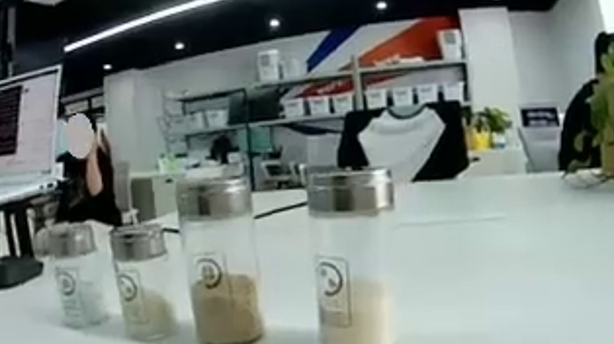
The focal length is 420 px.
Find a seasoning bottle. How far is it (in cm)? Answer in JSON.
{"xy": [139, 251], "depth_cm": 30.8}
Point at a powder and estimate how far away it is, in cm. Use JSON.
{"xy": [225, 313], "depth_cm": 28.4}
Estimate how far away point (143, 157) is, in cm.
551.2
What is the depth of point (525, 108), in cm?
288.3
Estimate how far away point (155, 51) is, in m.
5.463
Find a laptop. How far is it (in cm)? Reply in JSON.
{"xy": [0, 163], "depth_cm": 75.8}
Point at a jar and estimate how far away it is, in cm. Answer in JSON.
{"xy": [347, 202], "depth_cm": 24.0}
